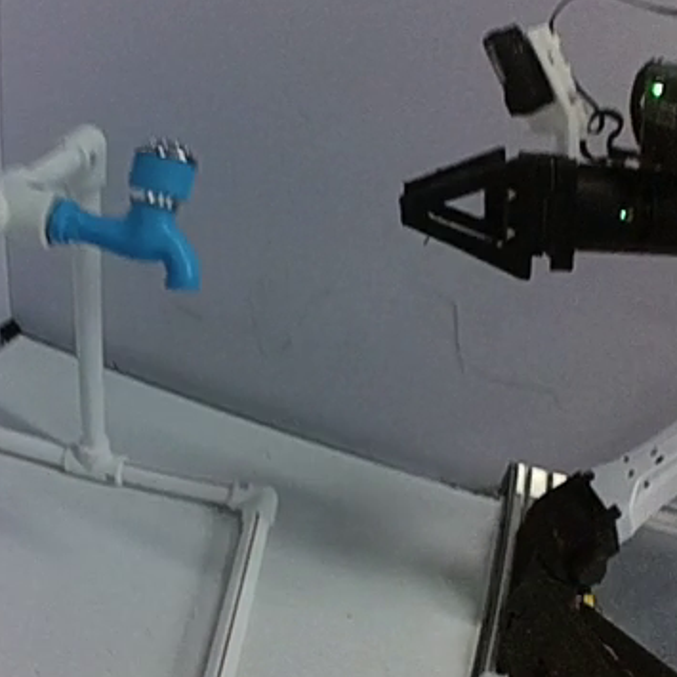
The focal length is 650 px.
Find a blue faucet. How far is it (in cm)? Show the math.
Position in the image: (145, 233)
Endpoints: (48, 220), (173, 215)
Apparent size = √((173 − 48)² + (220 − 215)²) = 125 px
Actual size ≈ 7.5 cm
Distance from the camera = focal length × actual size ÷ apparent size = 650 × 7.5 ÷ 125 = 39.0 cm
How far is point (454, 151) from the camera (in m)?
0.611
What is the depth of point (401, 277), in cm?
69.6
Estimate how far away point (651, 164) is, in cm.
32.1
